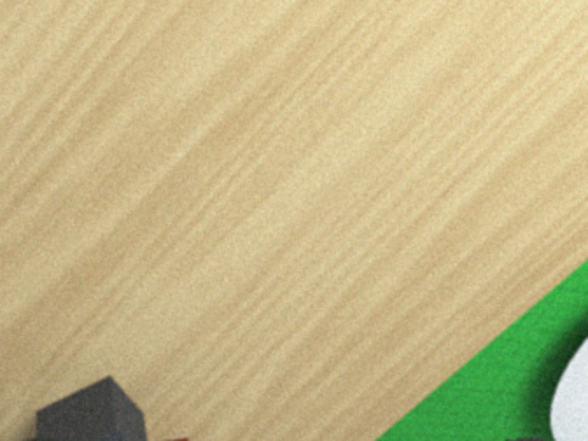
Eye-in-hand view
Prompt: does the camera sit more than 19 cm from the block at pixel (97,438)
A) No B) Yes
Response: B) Yes

Prompt: Let me know the depth of point (32,268).
A) 24.7 cm B) 55.9 cm C) 37.1 cm D) 84.0 cm
Response: A) 24.7 cm

Prompt: how far away is point (235,160) from the camera in this shot
A) 24.4 cm B) 50.8 cm C) 105.8 cm D) 11.8 cm
Response: A) 24.4 cm

Prompt: Can you tell how far point (366,144) is from the camera?
A) 25.5 cm B) 53.4 cm C) 111.7 cm D) 12.2 cm
Response: A) 25.5 cm

Prompt: am i right that point (560,184) is further from camera than point (128,81)
A) No B) Yes
Response: B) Yes

Prompt: Estimate the real-world distance between the block at pixel (97,438) and point (235,160).
A) 1.7 cm B) 11.2 cm C) 6.0 cm D) 3.2 cm
Response: B) 11.2 cm

Prompt: If I'm looking through this camera, how far away is point (242,259)?
A) 39.1 cm B) 27.0 cm C) 18.6 cm D) 56.7 cm
Response: B) 27.0 cm

